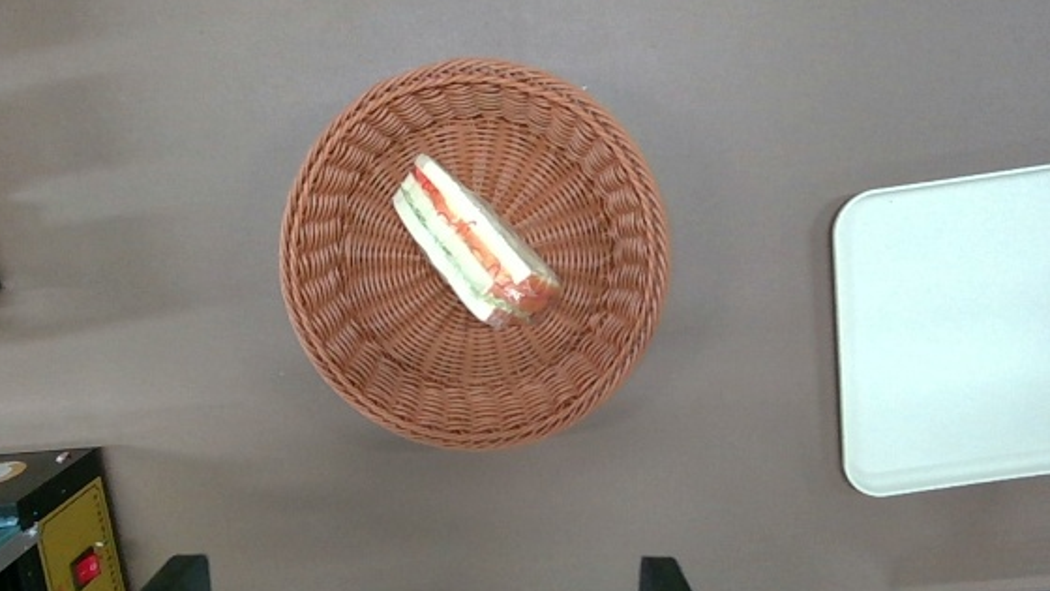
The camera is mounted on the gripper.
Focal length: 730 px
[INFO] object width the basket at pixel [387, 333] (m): 0.290
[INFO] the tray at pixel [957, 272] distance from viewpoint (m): 0.599
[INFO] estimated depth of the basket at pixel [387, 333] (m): 0.603
